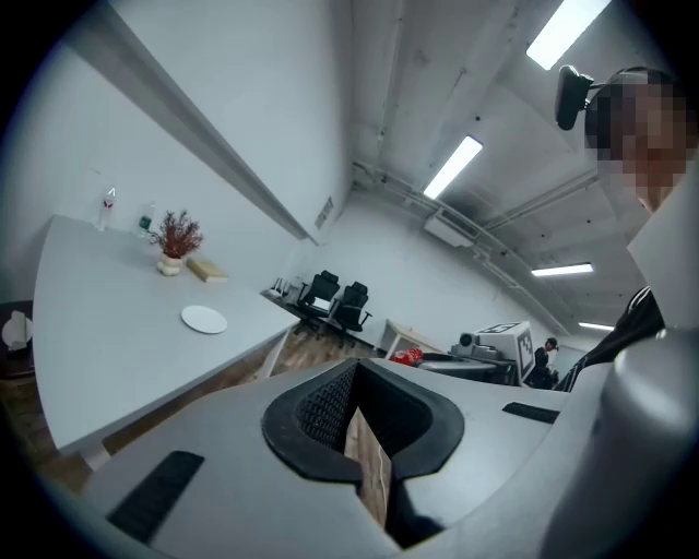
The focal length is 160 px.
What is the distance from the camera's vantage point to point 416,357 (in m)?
0.147

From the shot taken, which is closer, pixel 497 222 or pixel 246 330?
pixel 246 330

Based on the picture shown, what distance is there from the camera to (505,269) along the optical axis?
3.081 m

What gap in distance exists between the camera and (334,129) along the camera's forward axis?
1593mm

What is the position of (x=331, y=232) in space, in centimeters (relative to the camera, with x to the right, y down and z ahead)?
(-46.2, -99.5, 344.8)

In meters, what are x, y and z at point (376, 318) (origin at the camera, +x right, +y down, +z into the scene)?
(0.482, 0.832, 3.378)

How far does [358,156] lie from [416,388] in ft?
10.775

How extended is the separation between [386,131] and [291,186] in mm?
1443

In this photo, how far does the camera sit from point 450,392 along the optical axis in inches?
2.26

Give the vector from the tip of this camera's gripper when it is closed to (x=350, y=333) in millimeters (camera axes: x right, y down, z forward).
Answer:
(-73, 1105, 3262)

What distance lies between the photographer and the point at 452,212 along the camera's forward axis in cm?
256.1

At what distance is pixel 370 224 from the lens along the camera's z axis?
3458mm

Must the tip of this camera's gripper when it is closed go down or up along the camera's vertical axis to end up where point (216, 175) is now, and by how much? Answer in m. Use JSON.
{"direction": "up", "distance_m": 0.785}

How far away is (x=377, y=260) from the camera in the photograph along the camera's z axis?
3426 millimetres

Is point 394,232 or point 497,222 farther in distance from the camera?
point 394,232

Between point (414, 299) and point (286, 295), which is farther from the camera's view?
point (414, 299)

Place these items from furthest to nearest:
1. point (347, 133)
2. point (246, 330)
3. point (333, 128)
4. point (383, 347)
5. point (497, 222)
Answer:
point (383, 347) > point (497, 222) > point (347, 133) > point (333, 128) > point (246, 330)

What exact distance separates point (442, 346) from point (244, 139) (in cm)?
450.0

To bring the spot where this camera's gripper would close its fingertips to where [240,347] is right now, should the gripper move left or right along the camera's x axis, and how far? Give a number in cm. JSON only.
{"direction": "left", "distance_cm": 35.0}

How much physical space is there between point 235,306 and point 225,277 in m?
0.266

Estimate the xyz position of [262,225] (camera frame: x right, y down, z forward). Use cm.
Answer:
(-101.3, -59.5, 167.7)

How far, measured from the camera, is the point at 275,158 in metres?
1.139

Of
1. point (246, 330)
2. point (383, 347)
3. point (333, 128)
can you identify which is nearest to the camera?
point (246, 330)

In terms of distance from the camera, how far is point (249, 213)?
1.389m

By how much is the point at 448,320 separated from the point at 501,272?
5.127 ft

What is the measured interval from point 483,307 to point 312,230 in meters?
4.162

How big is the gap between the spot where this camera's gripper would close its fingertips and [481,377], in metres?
0.128
